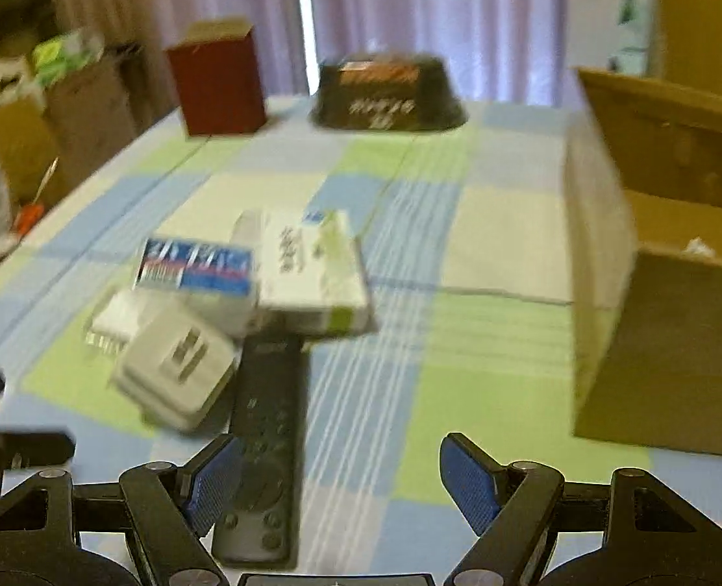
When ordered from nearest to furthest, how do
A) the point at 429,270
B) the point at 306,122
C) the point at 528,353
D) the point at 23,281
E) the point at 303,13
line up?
the point at 528,353 → the point at 429,270 → the point at 23,281 → the point at 306,122 → the point at 303,13

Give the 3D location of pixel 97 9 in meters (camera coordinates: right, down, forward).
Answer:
(-1.025, -1.163, 1.494)

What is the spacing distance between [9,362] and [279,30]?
145.6 cm

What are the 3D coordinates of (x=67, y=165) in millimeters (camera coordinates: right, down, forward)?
(-761, -350, 1078)

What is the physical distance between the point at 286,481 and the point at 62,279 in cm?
33.2

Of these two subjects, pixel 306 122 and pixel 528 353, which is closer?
pixel 528 353

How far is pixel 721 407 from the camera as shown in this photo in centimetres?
19.8

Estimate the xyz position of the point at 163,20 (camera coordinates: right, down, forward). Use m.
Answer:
(-0.690, -0.996, 1.447)

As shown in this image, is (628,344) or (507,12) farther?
(507,12)

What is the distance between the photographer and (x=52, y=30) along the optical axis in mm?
1533

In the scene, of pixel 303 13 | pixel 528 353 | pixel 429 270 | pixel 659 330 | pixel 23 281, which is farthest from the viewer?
pixel 303 13

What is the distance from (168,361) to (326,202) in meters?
0.26

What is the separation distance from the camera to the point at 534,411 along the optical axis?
0.27m

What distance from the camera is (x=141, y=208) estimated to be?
502 mm

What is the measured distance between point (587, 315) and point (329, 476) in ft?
0.57

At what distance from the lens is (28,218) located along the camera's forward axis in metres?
0.99

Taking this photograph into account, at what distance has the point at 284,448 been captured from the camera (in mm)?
244

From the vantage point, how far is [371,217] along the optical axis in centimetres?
44.2

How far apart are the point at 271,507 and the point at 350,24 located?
1541 mm

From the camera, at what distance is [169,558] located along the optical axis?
57 mm

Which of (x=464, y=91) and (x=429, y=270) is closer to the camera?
(x=429, y=270)

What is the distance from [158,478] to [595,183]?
0.921 feet

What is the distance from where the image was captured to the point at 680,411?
8.24 inches
